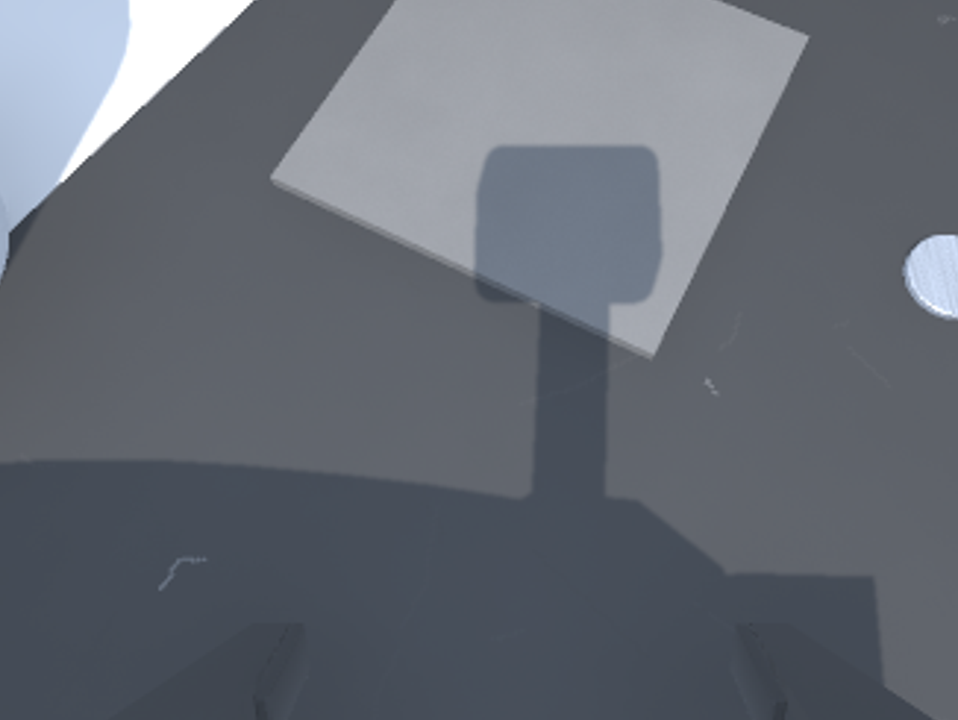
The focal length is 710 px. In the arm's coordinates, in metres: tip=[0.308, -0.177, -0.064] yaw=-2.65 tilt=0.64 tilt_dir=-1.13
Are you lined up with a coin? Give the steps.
Coin: pixel (950, 277)
Spot straight below the gripper: (516, 646)
Error right in the picture ≈ 0.095 m
Error up in the picture ≈ 0.077 m
Picture right, in the arm's axes = (cos(yaw), sin(yaw)) = (cos(-2.65), sin(-2.65)) = (-0.882, -0.472)
Picture up, in the arm's axes = (-sin(yaw), cos(yaw)) = (0.472, -0.882)
Move = error right × picture right + error up × picture up = 0.095 × (-0.882, -0.472) + 0.077 × (0.472, -0.882) = (-0.047, -0.113) m
Target = tip + move = (0.308, -0.177) + (-0.047, -0.113) = (0.261, -0.290) m
Length of the move = √((-0.047)² + (-0.113)²) = 0.122 m
Lined up (within 0.02 m)? 0.122 ≥ 0.02, so no
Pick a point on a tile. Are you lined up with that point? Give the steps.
Tile: pixel (548, 124)
Spot straight below the gripper: (516, 646)
Error right in the picture ≈ 0.006 m
Error up in the picture ≈ 0.116 m
Picture right, in the arm's axes = (cos(yaw), sin(yaw)) = (cos(-2.65), sin(-2.65)) = (-0.882, -0.472)
Picture up, in the arm's axes = (-sin(yaw), cos(yaw)) = (0.472, -0.882)
Move = error right × picture right + error up × picture up = 0.006 × (-0.882, -0.472) + 0.116 × (0.472, -0.882) = (0.049, -0.105) m
Target = tip + move = (0.308, -0.177) + (0.049, -0.105) = (0.357, -0.282) m
Length of the move = √(0.049² + (-0.105)²) = 0.116 m
Lined up (within 0.02 m)? 0.116 ≥ 0.02, so no
